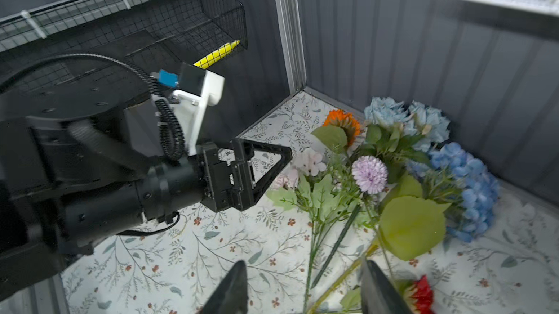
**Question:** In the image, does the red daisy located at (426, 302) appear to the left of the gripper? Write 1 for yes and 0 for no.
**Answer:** 0

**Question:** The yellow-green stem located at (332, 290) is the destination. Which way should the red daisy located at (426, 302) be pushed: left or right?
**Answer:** left

